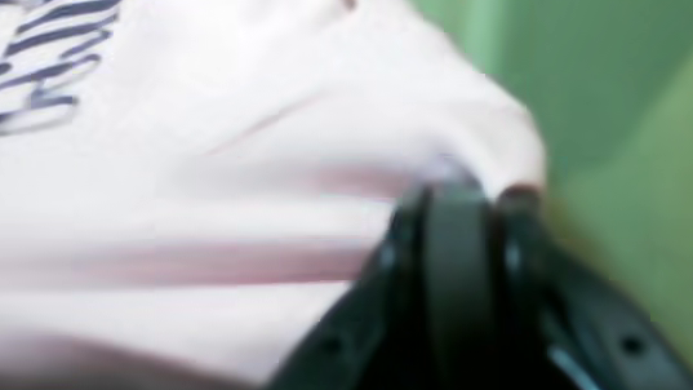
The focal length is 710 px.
(1) Which is the far one, the point at (547, 328) or the point at (563, 54)?
Solution: The point at (563, 54).
(2) Guess how far the point at (594, 9) is from the lens. (Unit: centimetres)
Solution: 36.8 centimeters.
(3) From where the camera stands, is the point at (629, 368) or the point at (471, 53) closer?
Solution: The point at (629, 368).
(4) Quick one: depth of the point at (657, 97), in centimetres?
Solution: 33.6 centimeters.
(5) What's the distance to the point at (574, 23) from the camera position, in centimetres?
Solution: 36.5 centimeters.
(6) Let me check the distance from the point at (563, 54) to the point at (471, 53). (Unit: centimetres)
Solution: 4.6 centimeters.
(7) Estimate how far the point at (547, 328) lies from the point at (594, 9) in the physical scene. (Unit: centimetres)
Solution: 32.2 centimeters.
(8) The point at (629, 368) is how far from the point at (574, 23), in centimetres?
Solution: 32.4 centimeters.
